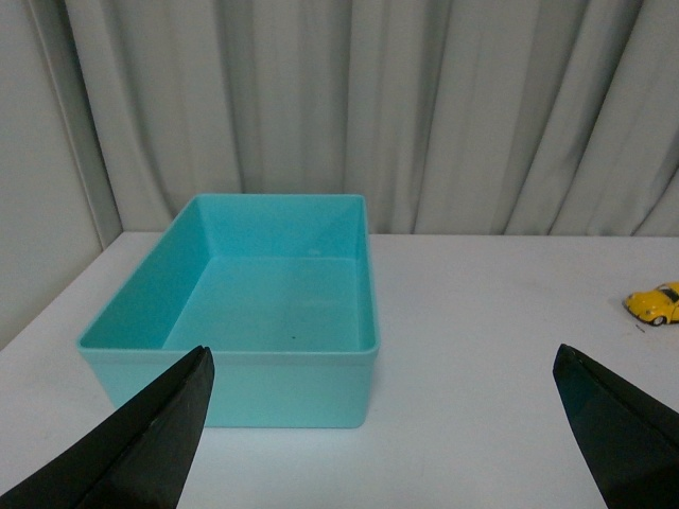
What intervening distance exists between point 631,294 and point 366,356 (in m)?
0.459

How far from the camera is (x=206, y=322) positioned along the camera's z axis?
1.642 ft

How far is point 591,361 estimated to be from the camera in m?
0.092

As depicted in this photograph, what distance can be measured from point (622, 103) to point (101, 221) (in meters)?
0.741

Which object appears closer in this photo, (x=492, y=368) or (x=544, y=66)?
(x=492, y=368)

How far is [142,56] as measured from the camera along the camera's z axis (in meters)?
0.539

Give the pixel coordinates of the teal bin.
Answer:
[229, 367]

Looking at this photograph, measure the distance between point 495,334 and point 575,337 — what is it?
3.71 inches

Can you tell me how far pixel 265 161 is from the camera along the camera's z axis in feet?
2.001

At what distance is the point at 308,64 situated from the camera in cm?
54.1

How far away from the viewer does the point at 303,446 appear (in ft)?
1.204

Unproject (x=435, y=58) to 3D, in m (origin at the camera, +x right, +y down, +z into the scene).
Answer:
(0.123, -0.258, 0.539)

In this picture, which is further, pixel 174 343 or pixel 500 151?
pixel 500 151

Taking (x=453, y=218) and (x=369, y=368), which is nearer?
(x=369, y=368)

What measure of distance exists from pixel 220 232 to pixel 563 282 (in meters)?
0.493

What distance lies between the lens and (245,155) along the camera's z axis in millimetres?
607

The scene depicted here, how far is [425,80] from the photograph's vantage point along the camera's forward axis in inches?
21.70

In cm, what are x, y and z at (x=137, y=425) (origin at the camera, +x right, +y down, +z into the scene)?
(-3.4, 2.8, 7.2)
